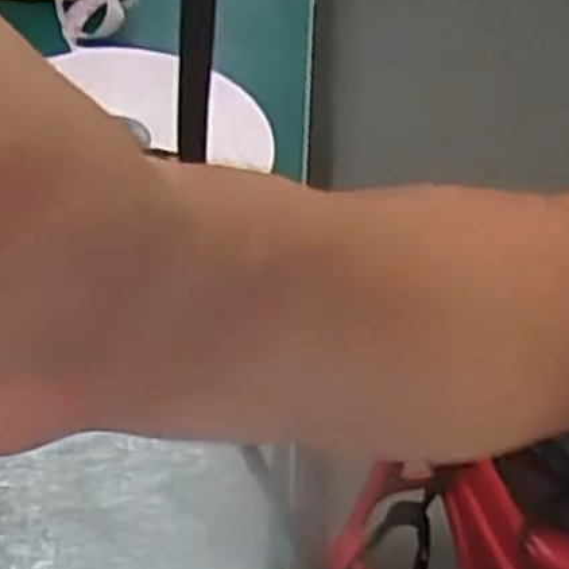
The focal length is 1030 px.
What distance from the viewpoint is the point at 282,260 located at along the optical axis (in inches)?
7.92

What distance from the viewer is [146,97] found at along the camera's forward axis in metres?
0.632

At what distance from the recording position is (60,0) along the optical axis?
0.667 m

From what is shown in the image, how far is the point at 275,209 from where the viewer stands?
20.0 cm

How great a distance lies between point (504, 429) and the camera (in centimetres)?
31.6
